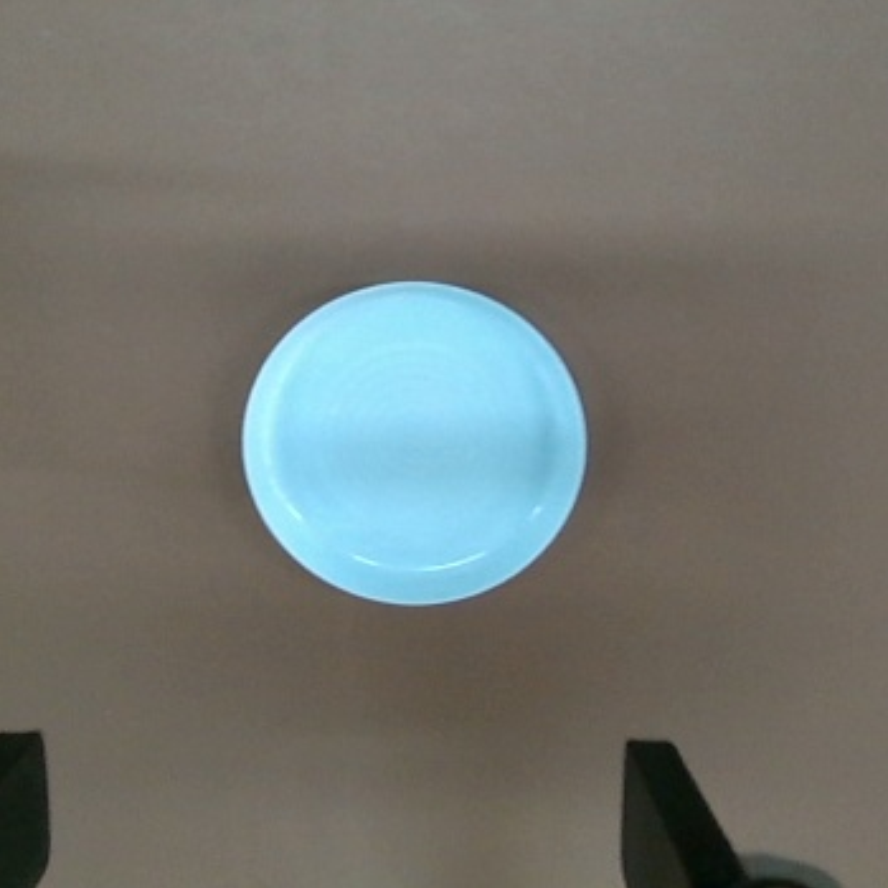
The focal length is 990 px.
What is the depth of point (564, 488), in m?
0.544
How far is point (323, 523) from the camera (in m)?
0.565
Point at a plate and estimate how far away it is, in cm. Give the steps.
Pixel: (412, 435)
Opposite edges: (242, 444), (584, 444)
Size in pixels = 584 − 242 = 342 px
Real size ≈ 18.9 cm
Distance = focal length × real size ÷ size in pixels = 990 × 18.9 ÷ 342 = 54.7 cm
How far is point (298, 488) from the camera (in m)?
0.560
